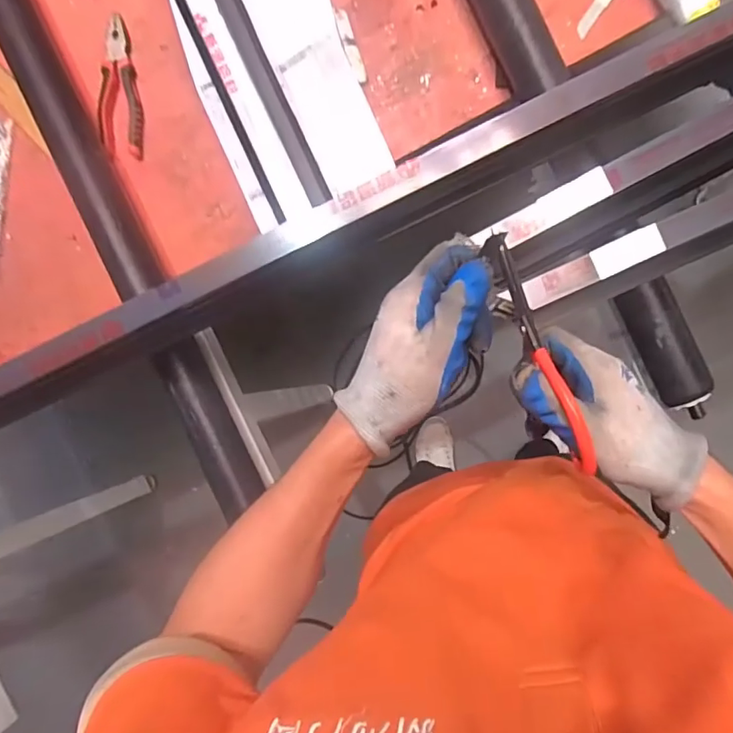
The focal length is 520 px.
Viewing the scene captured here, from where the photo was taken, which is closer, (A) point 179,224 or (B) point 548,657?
(B) point 548,657

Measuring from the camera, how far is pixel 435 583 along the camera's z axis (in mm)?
316

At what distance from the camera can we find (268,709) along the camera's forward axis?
255mm

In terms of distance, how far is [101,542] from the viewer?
197.2 cm

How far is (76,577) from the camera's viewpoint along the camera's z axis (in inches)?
76.41

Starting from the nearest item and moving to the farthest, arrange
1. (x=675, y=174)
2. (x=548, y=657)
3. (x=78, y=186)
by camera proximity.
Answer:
(x=548, y=657) → (x=675, y=174) → (x=78, y=186)

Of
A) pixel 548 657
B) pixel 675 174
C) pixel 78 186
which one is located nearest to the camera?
pixel 548 657

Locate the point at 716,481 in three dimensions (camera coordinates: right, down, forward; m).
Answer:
(0.229, 0.076, 0.322)

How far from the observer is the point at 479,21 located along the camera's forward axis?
2.330 feet

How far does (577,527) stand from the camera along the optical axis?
15.00 inches

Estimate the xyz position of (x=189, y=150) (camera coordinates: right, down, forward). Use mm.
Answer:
(-245, -298, 783)

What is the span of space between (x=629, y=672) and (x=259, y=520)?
25.9 centimetres

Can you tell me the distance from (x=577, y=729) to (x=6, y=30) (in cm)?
94.4

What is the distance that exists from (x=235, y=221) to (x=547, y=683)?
0.701 metres

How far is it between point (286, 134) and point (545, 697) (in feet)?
2.102

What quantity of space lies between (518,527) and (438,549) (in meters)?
0.068

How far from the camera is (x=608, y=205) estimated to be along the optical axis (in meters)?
0.652

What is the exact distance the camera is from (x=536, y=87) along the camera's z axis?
2.174 feet

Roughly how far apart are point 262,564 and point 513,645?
19.7 cm

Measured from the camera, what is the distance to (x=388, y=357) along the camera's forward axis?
1.111 feet

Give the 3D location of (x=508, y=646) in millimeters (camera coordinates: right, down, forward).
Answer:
(73, 144, 253)

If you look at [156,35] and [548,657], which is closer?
[548,657]
